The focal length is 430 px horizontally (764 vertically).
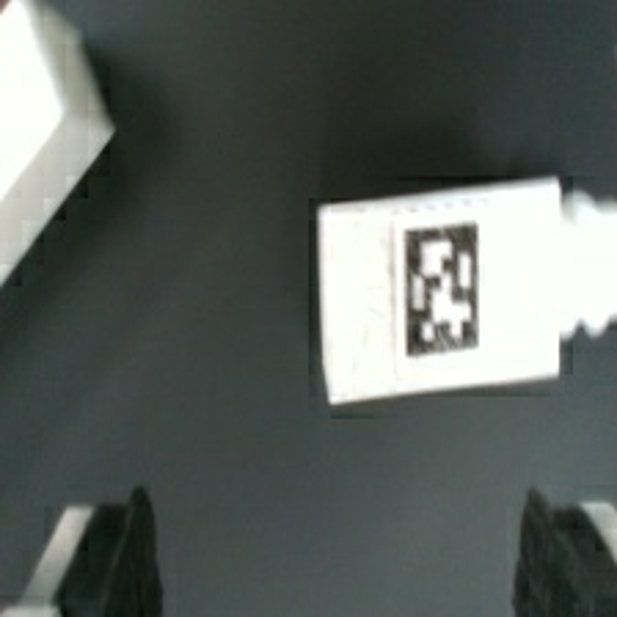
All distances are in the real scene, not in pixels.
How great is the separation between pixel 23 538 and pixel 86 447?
29 millimetres

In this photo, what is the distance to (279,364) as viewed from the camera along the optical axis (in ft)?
0.487

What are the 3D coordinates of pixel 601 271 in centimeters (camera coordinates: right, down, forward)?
(8.3, -0.5, 12.6)

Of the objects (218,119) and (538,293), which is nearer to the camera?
(538,293)

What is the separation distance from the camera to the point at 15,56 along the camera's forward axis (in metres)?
0.110

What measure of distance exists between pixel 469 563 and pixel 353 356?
2.82 inches

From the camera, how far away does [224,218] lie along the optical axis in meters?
0.145

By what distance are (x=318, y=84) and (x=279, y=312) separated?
0.146 feet

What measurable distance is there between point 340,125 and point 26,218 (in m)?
0.097

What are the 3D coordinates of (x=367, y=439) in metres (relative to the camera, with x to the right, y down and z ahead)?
(0.019, 0.027, 0.151)

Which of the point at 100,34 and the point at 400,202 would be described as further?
the point at 100,34

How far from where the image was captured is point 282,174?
144 mm

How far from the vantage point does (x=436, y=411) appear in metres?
0.151

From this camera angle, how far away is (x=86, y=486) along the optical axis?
0.149 meters

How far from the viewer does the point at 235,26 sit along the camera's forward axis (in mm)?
141

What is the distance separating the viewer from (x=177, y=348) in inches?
5.78

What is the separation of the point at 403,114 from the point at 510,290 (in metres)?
0.049

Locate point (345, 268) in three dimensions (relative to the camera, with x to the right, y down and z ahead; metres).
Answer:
(0.009, -0.005, 0.117)

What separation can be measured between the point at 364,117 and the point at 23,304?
0.118 metres

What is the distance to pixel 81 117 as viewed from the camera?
4.83 inches

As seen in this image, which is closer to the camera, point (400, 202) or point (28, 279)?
point (400, 202)
